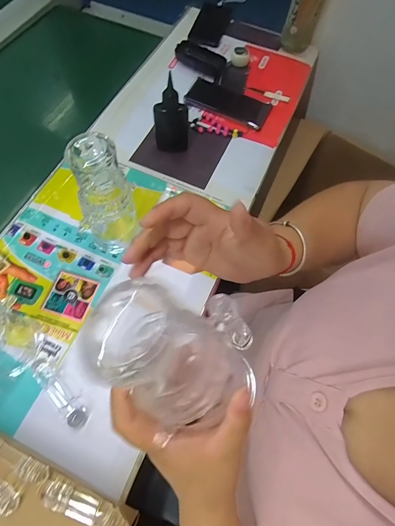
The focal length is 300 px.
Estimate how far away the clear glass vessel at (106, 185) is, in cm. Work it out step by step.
Opposite edges: (87, 131), (119, 253)
True span: about 16.6 cm
Apparent span = sqrt((119 - 87)^2 + (253 - 131)^2) = 126 px
Depth = focal length * true span / apparent span = 300 * 16.6 / 126 = 39.5 cm
